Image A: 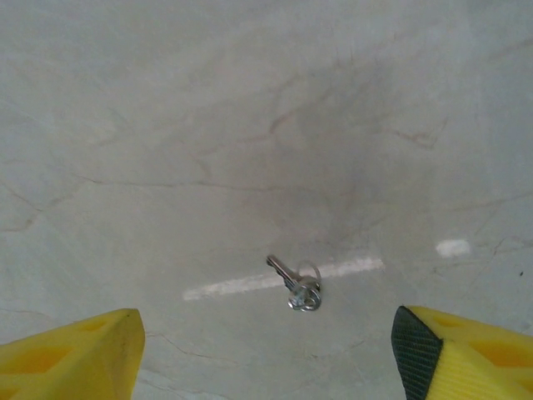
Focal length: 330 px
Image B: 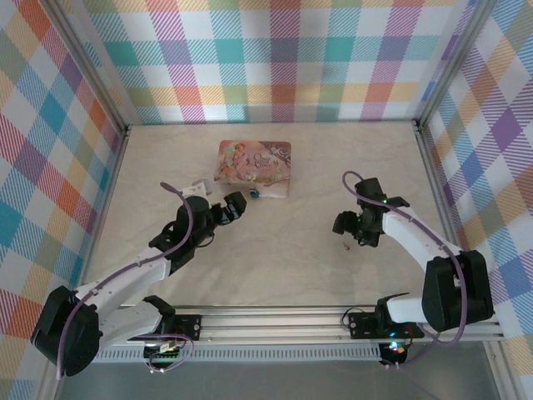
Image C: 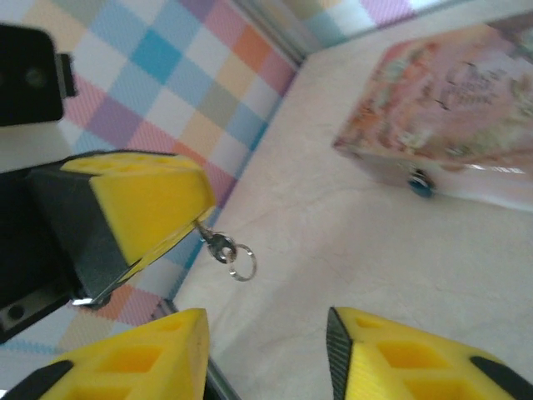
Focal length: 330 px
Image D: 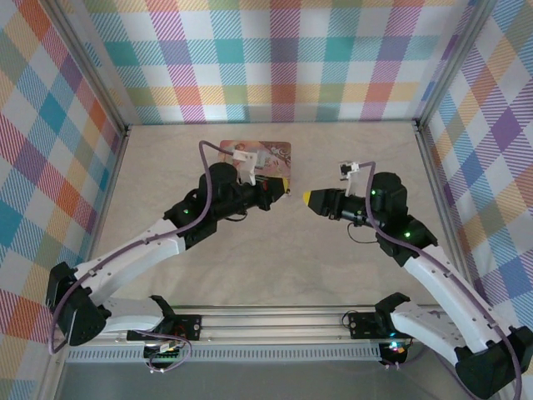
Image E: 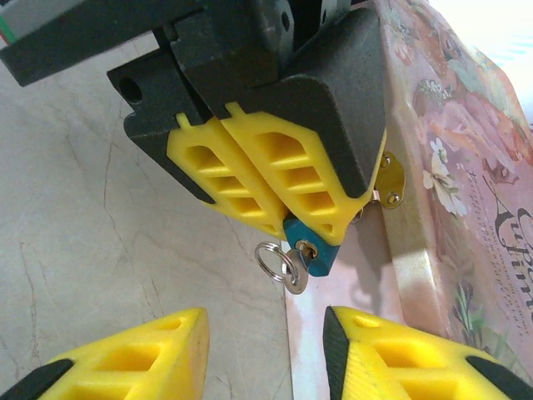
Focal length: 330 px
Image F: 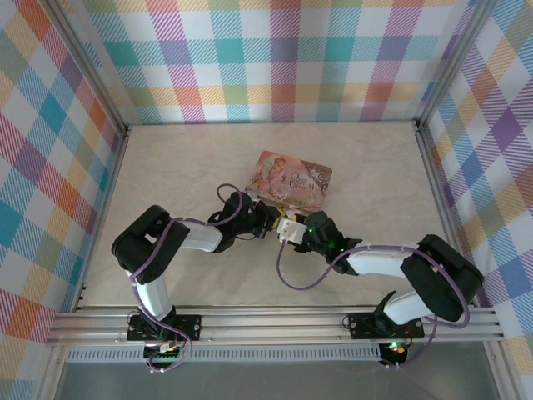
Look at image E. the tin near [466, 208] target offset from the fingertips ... right 86 mm, up 8 mm and forward 56 mm
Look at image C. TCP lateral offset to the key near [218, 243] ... left 19 mm
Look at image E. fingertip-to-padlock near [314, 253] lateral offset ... right 16 mm
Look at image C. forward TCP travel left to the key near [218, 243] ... 42 mm
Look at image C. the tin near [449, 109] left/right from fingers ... right 191 mm
